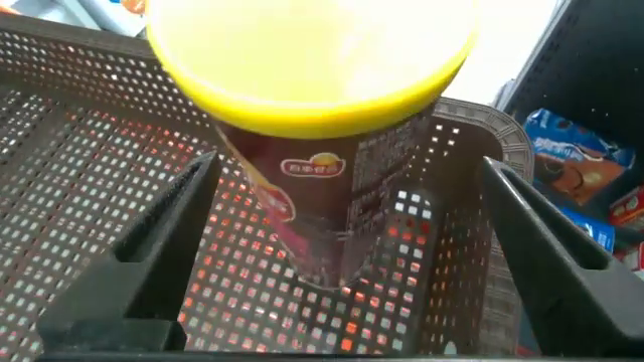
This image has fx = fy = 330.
How far off is the point at (421,216) from whoever took this picture? (Unit: mm) A rough figure will do. Reply in plain English.
The depth is 263 mm.

Along the viewing direction, how far away is the point at (370,178)? (Unit: mm) A rough figure will do. Reply in plain English.
Around 79 mm.

what's the gap in depth from the point at (309,158) to the point at (115,224)
(Unit: mm) A rough figure will do. Reply in plain English.
My estimate is 217 mm.

How much distance lies between the point at (361,181) and the point at (309,158), point to point? (Unit: mm) A rough figure will do. Reply in plain English.
I'd say 17 mm.

What's the depth to the point at (243,182)? (Unit: mm) A rough figure will do. Reply in plain English.
Depth: 287 mm.

Tell me the distance between the camera and the point at (361,181). (Unit: mm) A rough figure will do. Reply in plain English.
It's roughly 79 mm from the lens.

